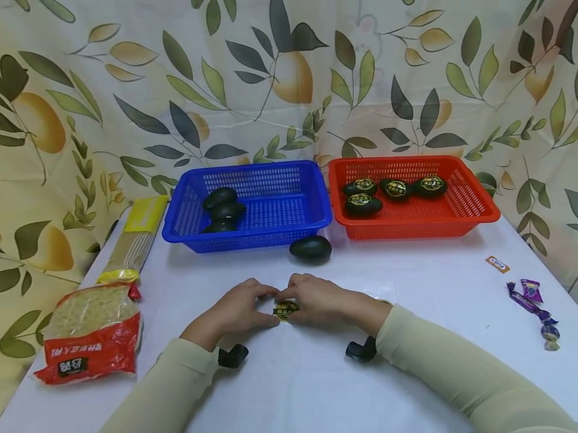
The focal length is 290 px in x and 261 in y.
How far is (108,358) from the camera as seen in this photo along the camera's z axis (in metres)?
0.480

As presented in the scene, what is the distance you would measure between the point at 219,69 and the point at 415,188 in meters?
0.551

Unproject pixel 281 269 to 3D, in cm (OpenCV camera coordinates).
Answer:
(-1.4, 13.1, 63.9)

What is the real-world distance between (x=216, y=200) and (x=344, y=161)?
34.6 centimetres

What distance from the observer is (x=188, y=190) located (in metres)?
0.744

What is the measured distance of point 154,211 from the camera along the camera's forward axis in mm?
769

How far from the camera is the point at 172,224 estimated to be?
2.048 ft

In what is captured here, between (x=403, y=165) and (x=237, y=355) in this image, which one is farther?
(x=403, y=165)

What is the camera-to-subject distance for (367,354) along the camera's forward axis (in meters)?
0.440

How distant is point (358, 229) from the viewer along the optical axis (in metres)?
0.626

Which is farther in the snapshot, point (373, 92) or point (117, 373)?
point (373, 92)

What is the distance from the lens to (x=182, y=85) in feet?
1.971

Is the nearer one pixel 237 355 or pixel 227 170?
pixel 237 355

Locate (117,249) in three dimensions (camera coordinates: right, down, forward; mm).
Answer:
(-378, 83, 678)

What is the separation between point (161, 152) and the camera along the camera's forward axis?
0.722 m

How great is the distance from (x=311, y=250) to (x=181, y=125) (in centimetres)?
42.5

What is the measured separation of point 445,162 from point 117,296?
2.668 ft

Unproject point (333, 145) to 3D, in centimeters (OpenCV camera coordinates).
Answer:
(11.5, -20.3, 72.9)

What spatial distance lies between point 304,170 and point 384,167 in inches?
8.64

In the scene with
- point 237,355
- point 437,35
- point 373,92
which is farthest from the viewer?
point 373,92

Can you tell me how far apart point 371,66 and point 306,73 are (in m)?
0.133

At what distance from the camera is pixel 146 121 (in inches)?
25.97

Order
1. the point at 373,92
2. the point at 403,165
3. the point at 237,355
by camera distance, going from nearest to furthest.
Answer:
the point at 237,355
the point at 373,92
the point at 403,165
